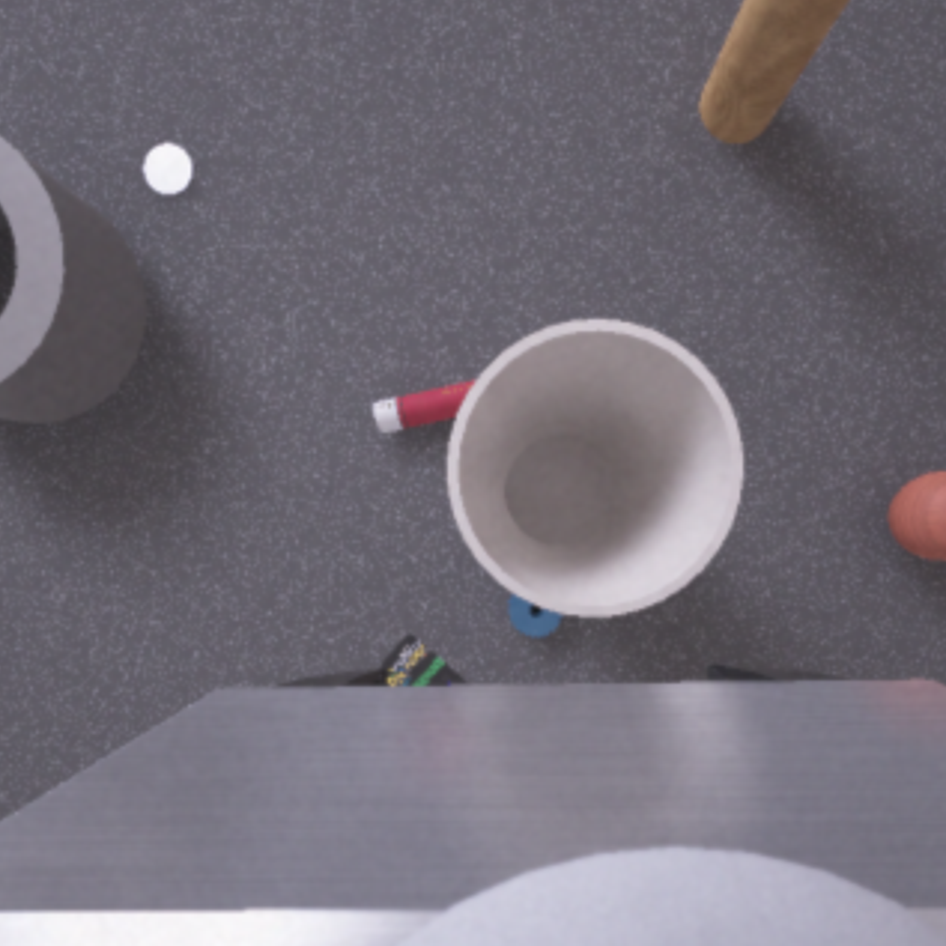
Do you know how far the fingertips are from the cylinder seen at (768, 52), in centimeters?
24.8cm.
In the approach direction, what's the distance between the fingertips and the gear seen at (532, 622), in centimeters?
9.6cm.
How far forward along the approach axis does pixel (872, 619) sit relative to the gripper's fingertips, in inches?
4.2in.
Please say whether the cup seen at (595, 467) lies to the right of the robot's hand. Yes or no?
Yes.
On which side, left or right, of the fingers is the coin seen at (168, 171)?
Left.
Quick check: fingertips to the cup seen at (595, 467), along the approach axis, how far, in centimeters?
10.4cm.
